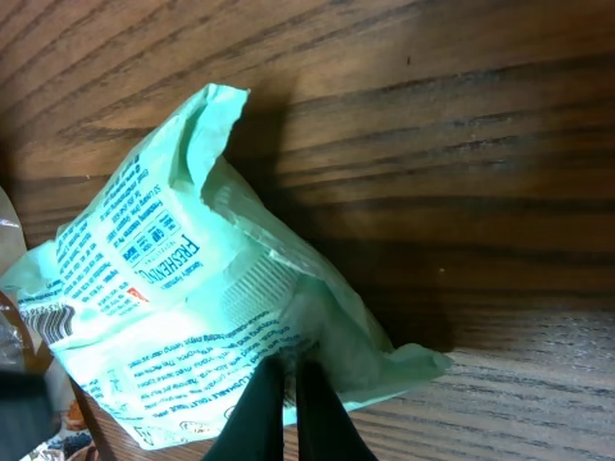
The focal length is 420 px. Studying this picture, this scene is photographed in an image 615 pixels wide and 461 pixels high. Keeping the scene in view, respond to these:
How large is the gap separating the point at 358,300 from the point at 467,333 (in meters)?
0.024

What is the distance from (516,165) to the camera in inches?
2.84

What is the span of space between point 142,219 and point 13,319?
122 millimetres

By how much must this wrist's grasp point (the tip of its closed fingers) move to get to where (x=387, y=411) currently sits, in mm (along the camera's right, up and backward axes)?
(22, -13, -13)

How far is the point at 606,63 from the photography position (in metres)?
0.061

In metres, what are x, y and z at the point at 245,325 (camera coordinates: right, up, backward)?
(-0.013, -0.020, -0.089)

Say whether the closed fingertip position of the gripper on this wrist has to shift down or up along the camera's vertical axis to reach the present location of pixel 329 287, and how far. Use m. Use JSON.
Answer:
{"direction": "up", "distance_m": 0.022}

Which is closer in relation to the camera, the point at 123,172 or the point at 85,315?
the point at 123,172

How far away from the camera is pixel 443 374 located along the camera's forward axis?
0.312 ft

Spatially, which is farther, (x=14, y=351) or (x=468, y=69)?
(x=14, y=351)

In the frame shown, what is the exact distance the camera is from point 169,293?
0.094m

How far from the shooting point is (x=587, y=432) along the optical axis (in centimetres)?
8.5

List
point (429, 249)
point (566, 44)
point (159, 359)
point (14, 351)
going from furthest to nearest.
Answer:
point (14, 351) > point (159, 359) > point (429, 249) > point (566, 44)

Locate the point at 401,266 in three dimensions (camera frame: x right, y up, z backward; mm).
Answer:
(20, -8, -90)

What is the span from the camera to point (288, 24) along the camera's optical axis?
0.081 m

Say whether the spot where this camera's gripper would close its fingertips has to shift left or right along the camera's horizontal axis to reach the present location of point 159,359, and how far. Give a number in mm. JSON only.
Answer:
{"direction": "left", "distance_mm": 37}

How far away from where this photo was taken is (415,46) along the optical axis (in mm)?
72

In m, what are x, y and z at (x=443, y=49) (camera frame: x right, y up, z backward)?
(0.023, 0.031, -0.070)

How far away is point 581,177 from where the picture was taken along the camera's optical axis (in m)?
0.068

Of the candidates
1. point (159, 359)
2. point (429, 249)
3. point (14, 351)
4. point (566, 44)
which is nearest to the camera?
point (566, 44)

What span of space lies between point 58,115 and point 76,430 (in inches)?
5.83

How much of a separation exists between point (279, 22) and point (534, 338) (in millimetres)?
80

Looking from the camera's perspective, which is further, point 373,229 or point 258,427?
point 373,229

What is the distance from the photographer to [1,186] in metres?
0.154

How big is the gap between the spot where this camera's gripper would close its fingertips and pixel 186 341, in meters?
0.029

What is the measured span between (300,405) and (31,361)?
0.154 metres

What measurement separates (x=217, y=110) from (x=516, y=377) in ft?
0.267
